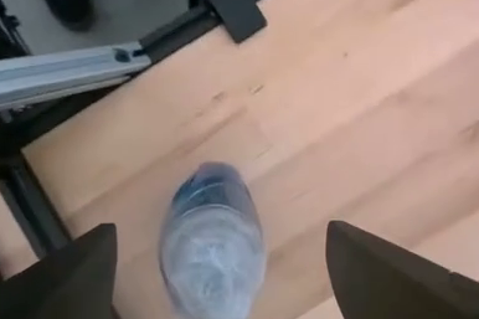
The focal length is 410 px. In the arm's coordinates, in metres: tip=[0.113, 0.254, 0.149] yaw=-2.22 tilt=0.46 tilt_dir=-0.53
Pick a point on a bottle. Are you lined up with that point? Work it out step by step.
Bottle: pixel (212, 258)
Where the gripper would land: (225, 239)
Offset right in the image ≈ -0.004 m
Offset up in the image ≈ -0.004 m
Image right, in the arm's axes = (cos(yaw), sin(yaw)) = (cos(-2.22), sin(-2.22)) = (-0.605, -0.797)
Image up, in the arm's axes = (-sin(yaw), cos(yaw)) = (0.797, -0.605)
Move = offset right × image right + offset up × image up = -0.004 × (-0.605, -0.797) + (-0.004) × (0.797, -0.605) = (-0.001, 0.006) m
Target = tip + move = (0.113, 0.254) + (-0.001, 0.006) = (0.112, 0.260) m
Distance to move = √((-0.001)² + 0.006²) = 0.006 m
Lined up (within 0.02 m)? 0.006 < 0.02, so yes
